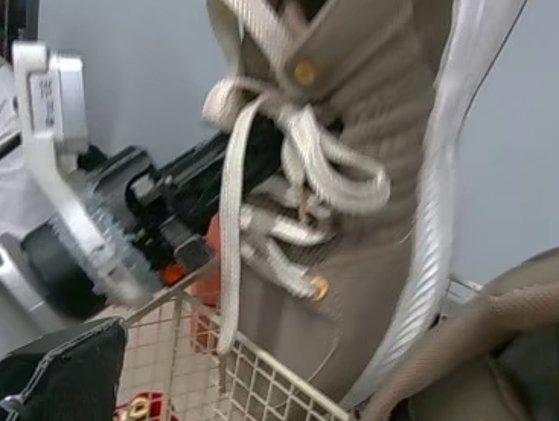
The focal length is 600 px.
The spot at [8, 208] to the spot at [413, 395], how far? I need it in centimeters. About 83.3 cm
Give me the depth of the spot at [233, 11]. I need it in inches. About 8.7 in
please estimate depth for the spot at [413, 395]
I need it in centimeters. About 19.9 cm
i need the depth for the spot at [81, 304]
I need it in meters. About 0.247 m
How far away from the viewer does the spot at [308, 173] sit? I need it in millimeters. About 218 mm
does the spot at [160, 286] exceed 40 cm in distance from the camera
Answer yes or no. No
